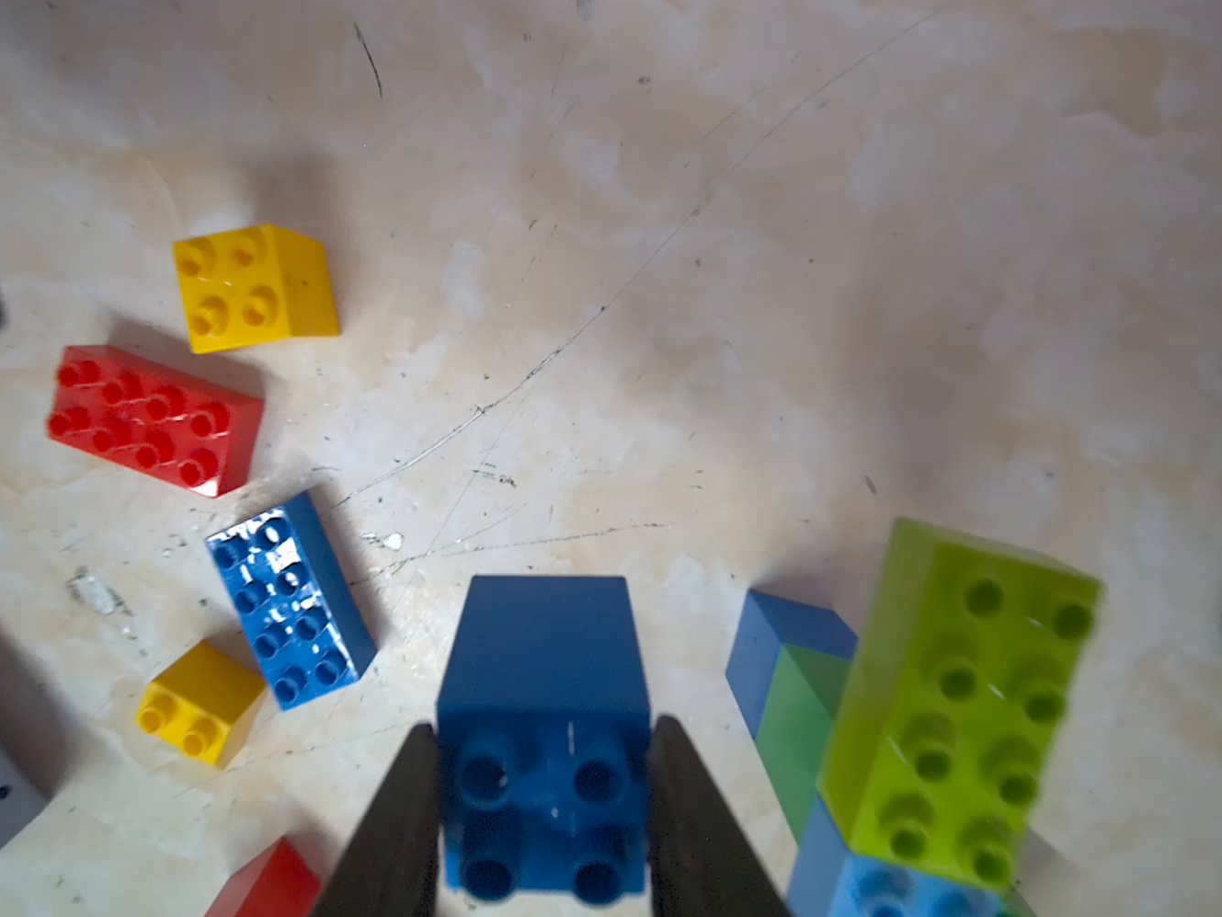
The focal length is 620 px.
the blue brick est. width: 3.1 cm
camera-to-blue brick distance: 9.0 cm
